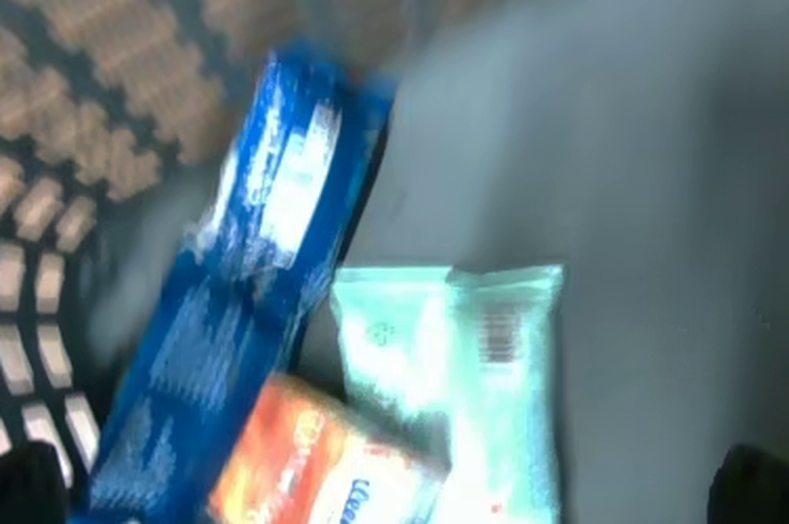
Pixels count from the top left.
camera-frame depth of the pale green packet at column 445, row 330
The pale green packet at column 445, row 330 appears at a camera distance of 247 millimetres.
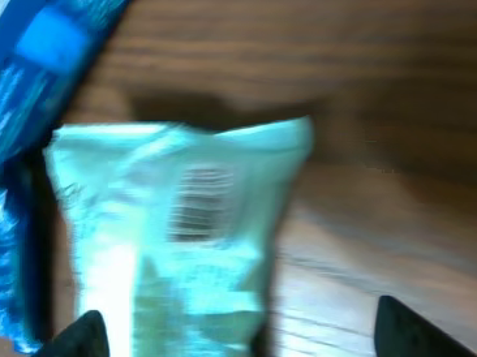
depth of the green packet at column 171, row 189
The green packet at column 171, row 189 appears at a camera distance of 120 millimetres.
